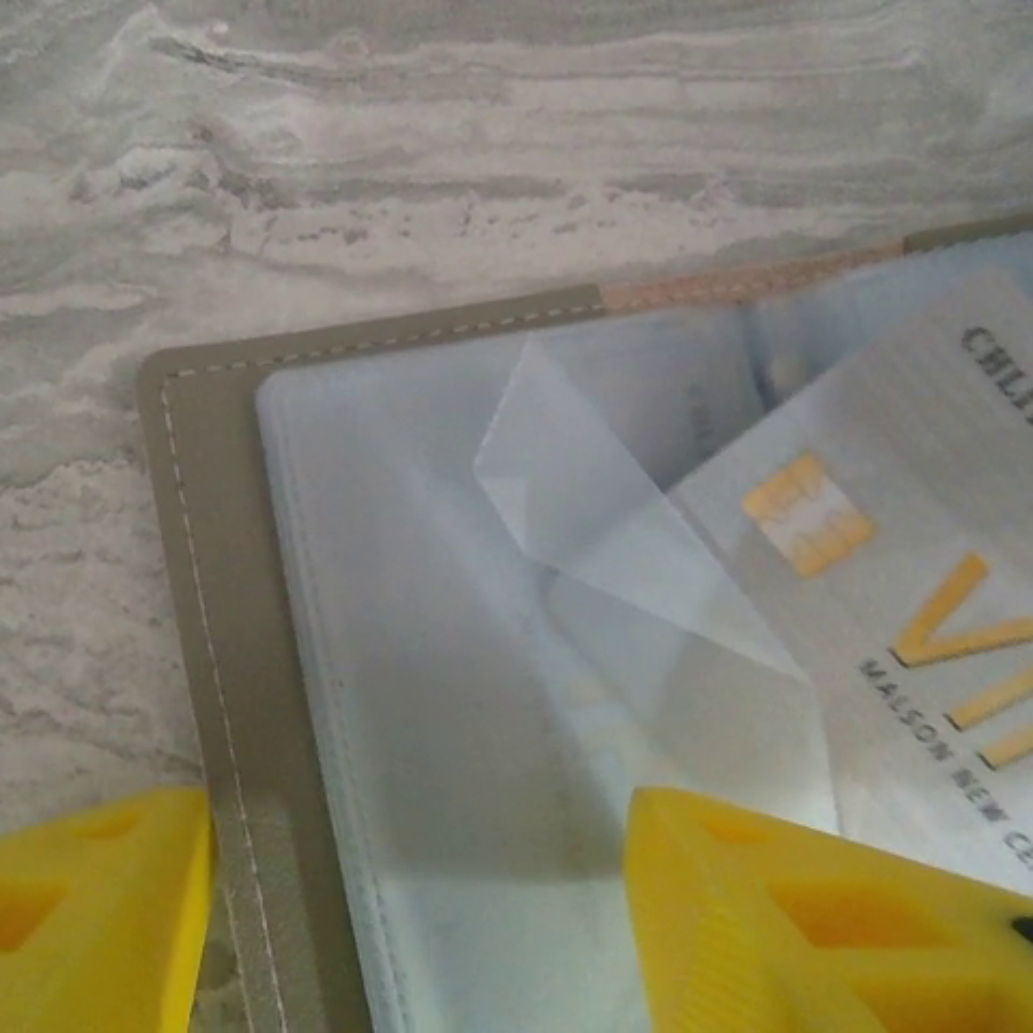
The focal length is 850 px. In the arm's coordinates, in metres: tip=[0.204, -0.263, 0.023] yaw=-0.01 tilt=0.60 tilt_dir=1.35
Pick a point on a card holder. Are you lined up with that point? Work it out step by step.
Card holder: pixel (227, 648)
Spot straight below the gripper: (414, 828)
Error right in the picture ≈ -0.021 m
Error up in the picture ≈ 0.021 m
Picture right, in the arm's axes = (cos(yaw), sin(yaw)) = (cos(-0.01), sin(-0.01)) = (1.000, -0.010)
Picture up, in the arm's axes = (-sin(yaw), cos(yaw)) = (0.010, 1.000)
Move = error right · picture right + error up · picture up = -0.021 · (1.000, -0.010) + 0.021 · (0.010, 1.000) = (-0.021, 0.021) m
New position = tip + move = (0.204, -0.263) + (-0.021, 0.021) = (0.183, -0.242) m
Distance to move = √((-0.021)² + 0.021²) = 0.030 m
Lined up (within 0.02 m)? 0.030 ≥ 0.02, so no
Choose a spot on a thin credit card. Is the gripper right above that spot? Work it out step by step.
Thin credit card: pixel (913, 541)
Spot straight below the gripper: (414, 828)
Error right in the picture ≈ 0.052 m
Error up in the picture ≈ 0.032 m
Picture right, in the arm's axes = (cos(yaw), sin(yaw)) = (cos(-0.01), sin(-0.01)) = (1.000, -0.010)
Picture up, in the arm's axes = (-sin(yaw), cos(yaw)) = (0.010, 1.000)
Move = error right · picture right + error up · picture up = 0.052 · (1.000, -0.010) + 0.032 · (0.010, 1.000) = (0.052, 0.031) m
New position = tip + move = (0.204, -0.263) + (0.052, 0.031) = (0.256, -0.232) m
Distance to move = √(0.052² + 0.031²) = 0.061 m
Lined up (within 0.02 m)? 0.061 ≥ 0.02, so no
